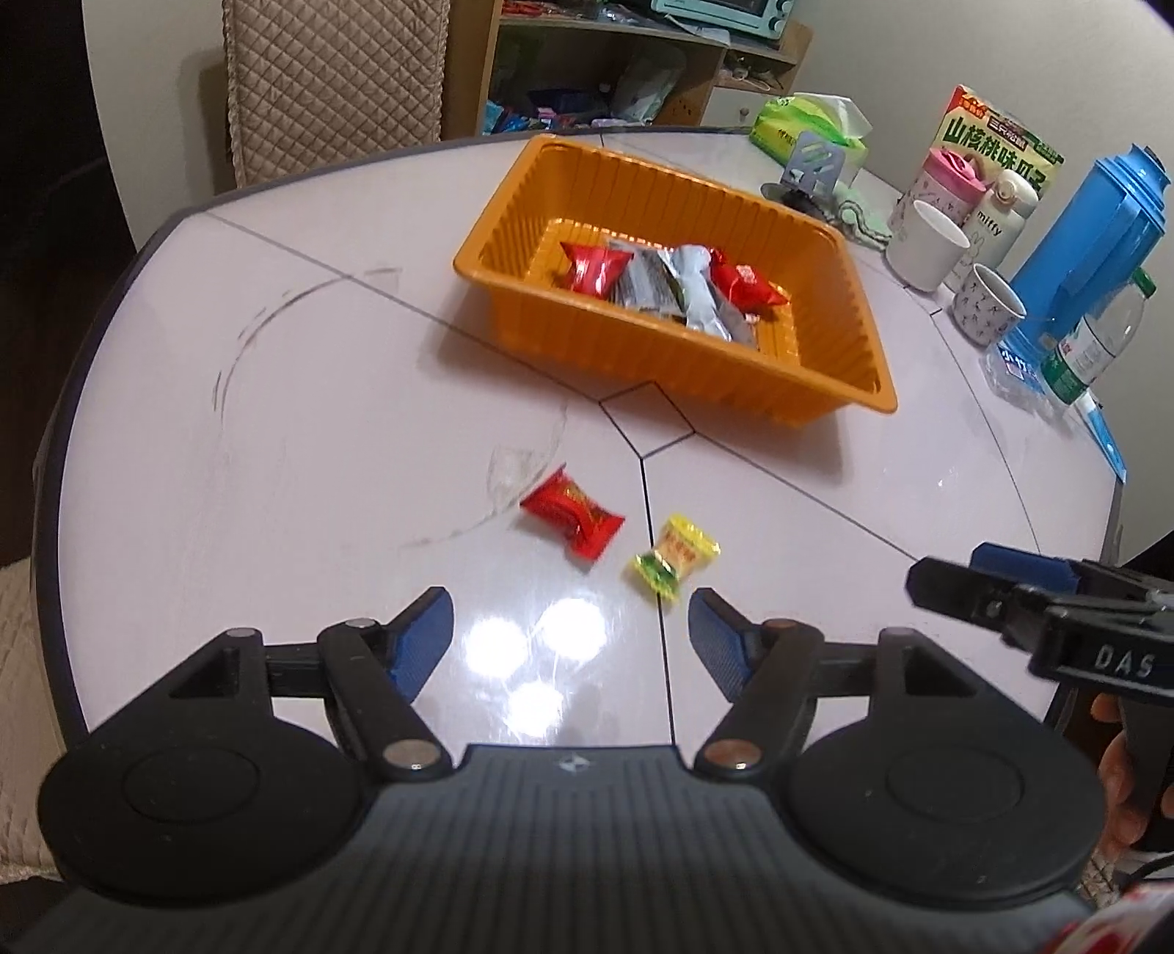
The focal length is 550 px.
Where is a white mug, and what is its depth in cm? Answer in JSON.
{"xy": [927, 246], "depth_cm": 47.9}
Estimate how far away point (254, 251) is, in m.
0.35
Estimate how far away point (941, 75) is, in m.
0.81
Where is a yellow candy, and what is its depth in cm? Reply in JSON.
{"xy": [676, 558], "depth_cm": 26.9}
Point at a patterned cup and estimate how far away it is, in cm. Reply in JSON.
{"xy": [987, 305], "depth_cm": 45.7}
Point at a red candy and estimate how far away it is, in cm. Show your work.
Pixel: (573, 511)
Edges: (538, 486), (608, 544)
Span in the image = sqrt((608 - 538)**2 + (544 - 486)**2) = 91 px
Actual span ~ 4.5 cm
Distance = focal length * actual span / span in the image = 550 * 4.5 / 91 = 27.2 cm
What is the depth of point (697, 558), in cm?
27.3
